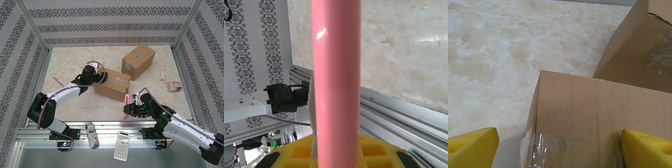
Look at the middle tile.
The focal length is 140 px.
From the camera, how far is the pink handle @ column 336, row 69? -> 45 mm
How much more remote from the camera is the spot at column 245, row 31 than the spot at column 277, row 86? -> 187 mm
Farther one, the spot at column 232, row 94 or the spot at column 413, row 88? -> the spot at column 232, row 94
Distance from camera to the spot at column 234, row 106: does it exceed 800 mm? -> no
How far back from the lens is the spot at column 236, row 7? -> 572 mm
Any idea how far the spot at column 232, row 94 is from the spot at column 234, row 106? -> 358 mm
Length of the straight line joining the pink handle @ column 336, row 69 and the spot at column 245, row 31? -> 728 mm
